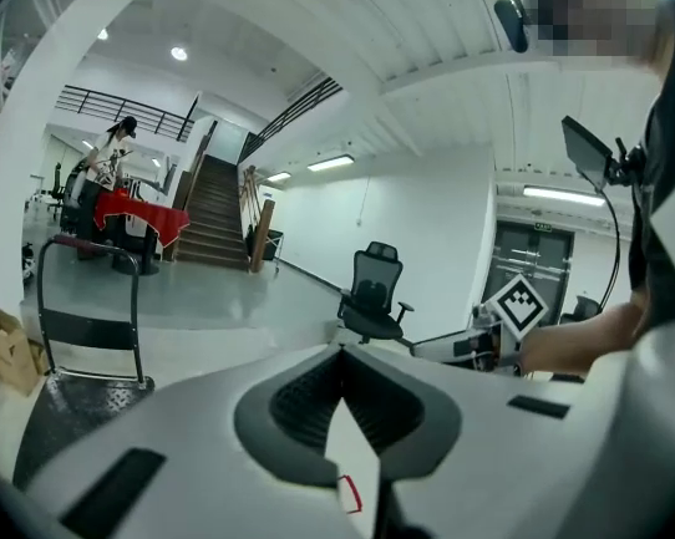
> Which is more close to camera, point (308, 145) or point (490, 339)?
point (490, 339)
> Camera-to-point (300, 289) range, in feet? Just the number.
9.7
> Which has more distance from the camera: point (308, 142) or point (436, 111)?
point (308, 142)
